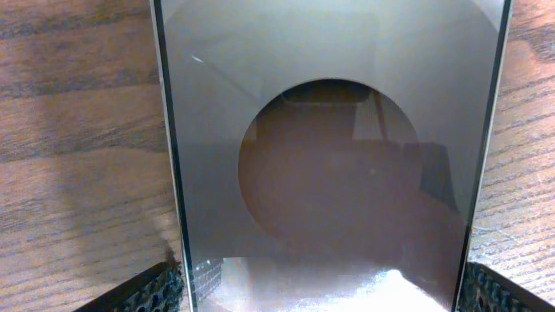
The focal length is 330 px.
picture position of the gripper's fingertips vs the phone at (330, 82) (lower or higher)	lower
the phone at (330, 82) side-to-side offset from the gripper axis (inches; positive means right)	0.1
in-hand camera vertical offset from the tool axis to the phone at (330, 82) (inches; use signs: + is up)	2.2
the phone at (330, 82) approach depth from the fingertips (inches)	0.4
